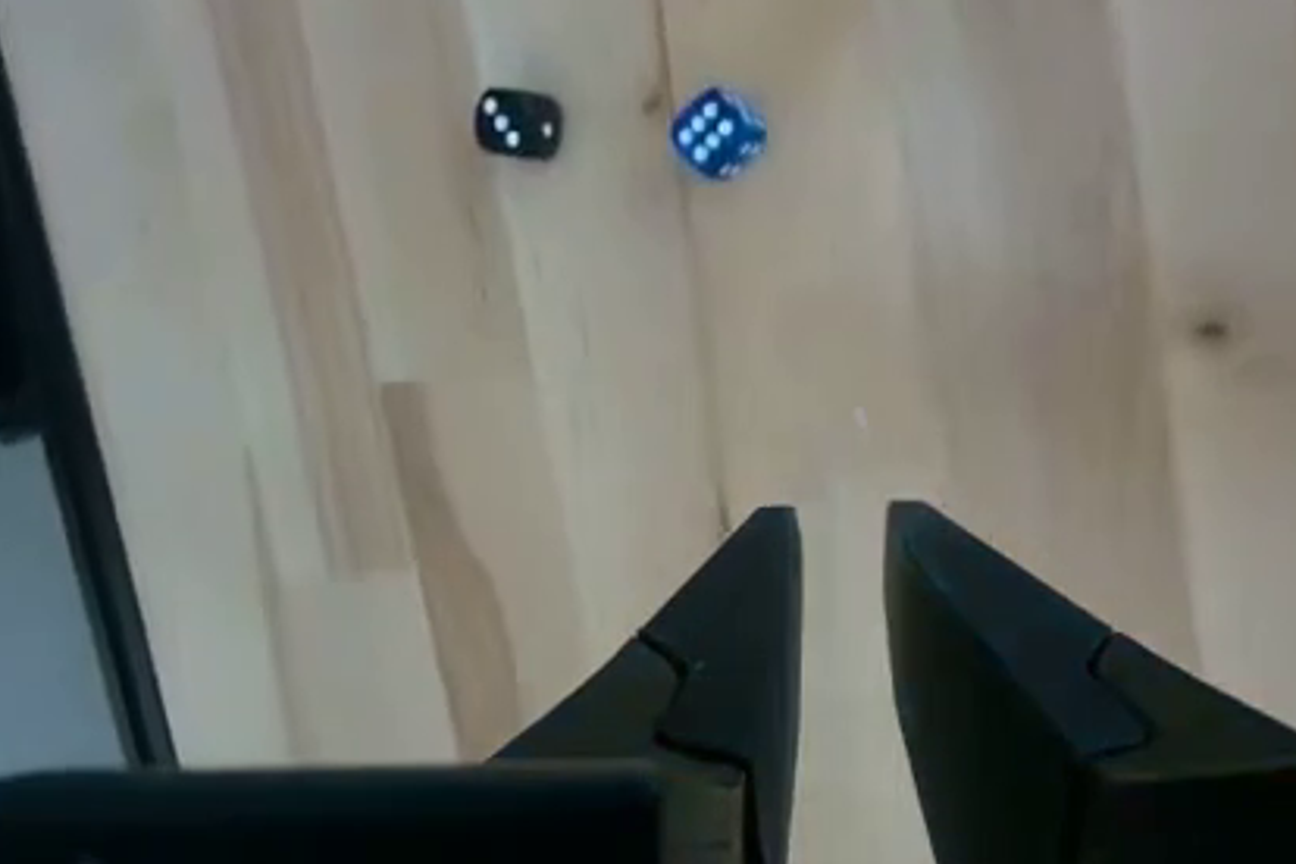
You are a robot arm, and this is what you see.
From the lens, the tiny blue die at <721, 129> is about 202 mm away.
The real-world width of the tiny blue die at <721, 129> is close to 17 mm.
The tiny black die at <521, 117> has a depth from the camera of 215 mm.
